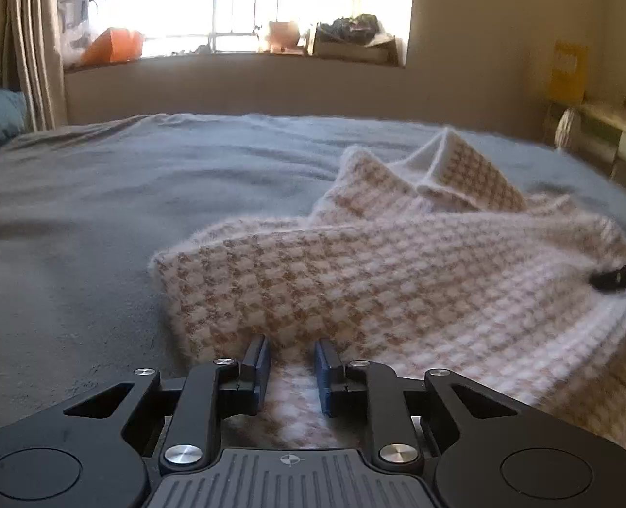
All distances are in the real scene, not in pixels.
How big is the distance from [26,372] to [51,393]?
0.03 m

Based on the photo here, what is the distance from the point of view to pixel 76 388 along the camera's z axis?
0.456 ft

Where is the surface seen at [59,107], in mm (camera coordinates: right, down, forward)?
(-1008, -604, 1112)

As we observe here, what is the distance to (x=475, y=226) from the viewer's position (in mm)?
245

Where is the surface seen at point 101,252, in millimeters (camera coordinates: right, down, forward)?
(-159, -2, 241)

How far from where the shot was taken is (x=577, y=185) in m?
0.53

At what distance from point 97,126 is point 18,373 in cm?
63.4

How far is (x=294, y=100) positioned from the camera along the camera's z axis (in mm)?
1338

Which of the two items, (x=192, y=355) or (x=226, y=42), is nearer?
(x=192, y=355)

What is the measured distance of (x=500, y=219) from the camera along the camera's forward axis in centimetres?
26.3

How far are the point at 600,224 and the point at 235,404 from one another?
407 mm

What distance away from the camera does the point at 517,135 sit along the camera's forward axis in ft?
4.75

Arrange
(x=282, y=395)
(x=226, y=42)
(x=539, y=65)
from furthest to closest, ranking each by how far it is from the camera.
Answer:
(x=226, y=42), (x=539, y=65), (x=282, y=395)

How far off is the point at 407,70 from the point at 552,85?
2.339ft

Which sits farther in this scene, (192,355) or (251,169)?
(251,169)

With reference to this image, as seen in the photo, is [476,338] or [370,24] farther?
[370,24]

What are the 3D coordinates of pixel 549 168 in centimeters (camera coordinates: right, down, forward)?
(47.7, -17.4, 60.4)

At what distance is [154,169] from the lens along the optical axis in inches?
15.55

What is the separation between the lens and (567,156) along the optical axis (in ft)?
2.52

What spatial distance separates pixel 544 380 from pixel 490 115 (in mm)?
1601

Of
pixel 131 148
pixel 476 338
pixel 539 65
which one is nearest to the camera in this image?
pixel 476 338

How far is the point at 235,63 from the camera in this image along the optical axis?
1242mm

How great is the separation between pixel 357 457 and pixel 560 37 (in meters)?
1.99
